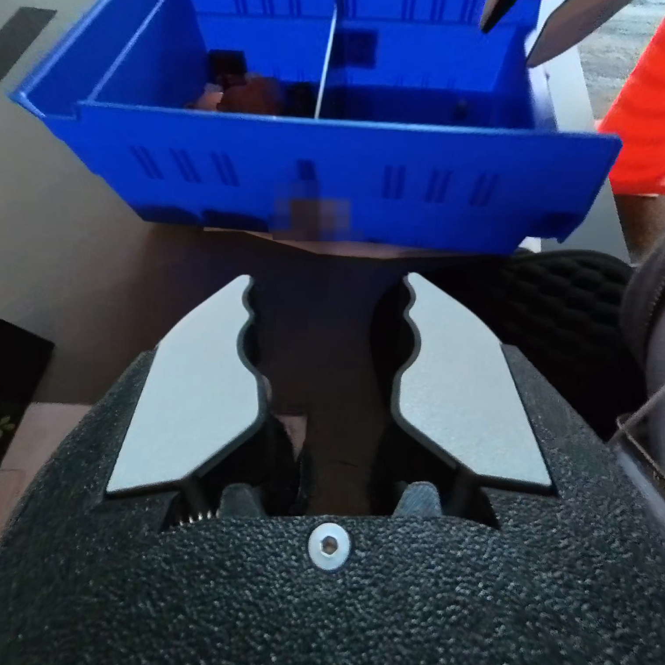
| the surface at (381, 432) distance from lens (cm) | 21.2 |
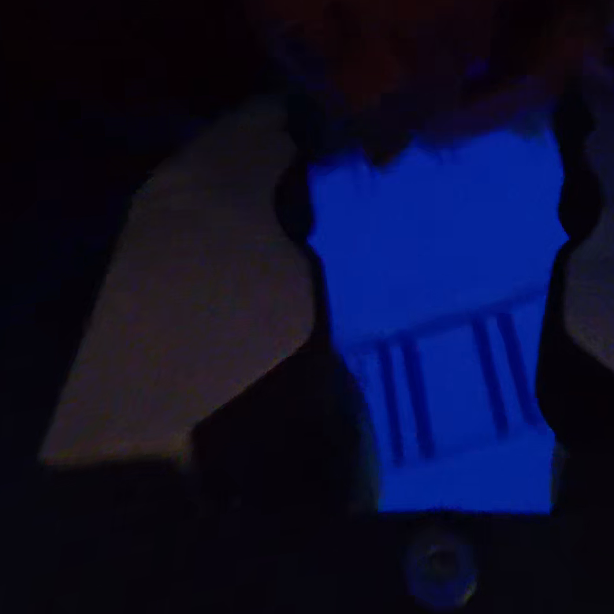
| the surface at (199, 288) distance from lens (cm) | 8.4 |
